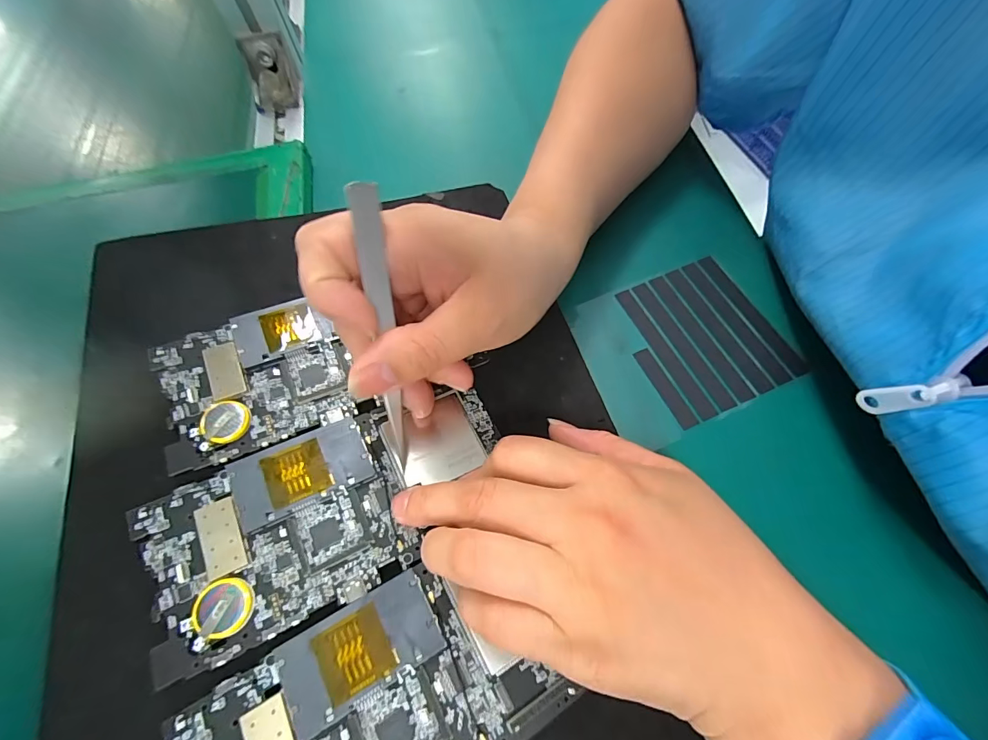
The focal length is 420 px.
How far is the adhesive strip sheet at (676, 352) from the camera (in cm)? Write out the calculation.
Edge pixels: (601, 395), (763, 313)
Actual size ~ 10.8 cm
Size in pixels = sqrt((763 - 601)**2 + (395 - 313)**2) = 182 px
Depth = focal length * actual size / size in pixels = 420 * 10.8 / 182 = 24.9 cm
